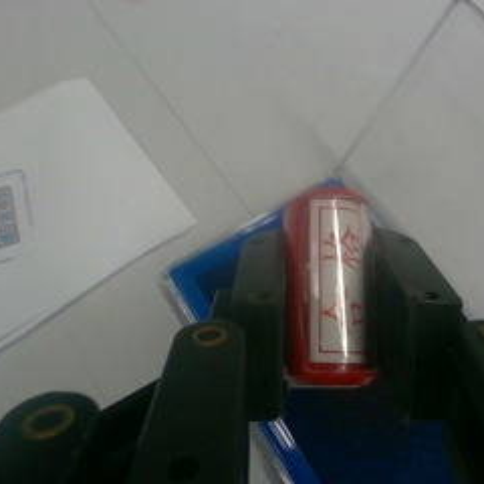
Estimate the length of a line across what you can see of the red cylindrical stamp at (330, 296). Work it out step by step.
Physical size: about 4.3 cm
Edges: (329, 188), (331, 383)
Size in pixels = sqrt((331 - 329)^2 + (383 - 188)^2) = 195 px
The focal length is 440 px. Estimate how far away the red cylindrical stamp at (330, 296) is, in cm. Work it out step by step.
Distance = focal length * physical size / size in pixels = 440 * 4.3 / 195 = 9.7 cm
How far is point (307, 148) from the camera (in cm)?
21.5
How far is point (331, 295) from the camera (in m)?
0.091
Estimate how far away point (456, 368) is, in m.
0.072
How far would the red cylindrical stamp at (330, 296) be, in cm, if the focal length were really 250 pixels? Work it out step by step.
Distance = focal length * physical size / size in pixels = 250 * 4.3 / 195 = 5.5 cm
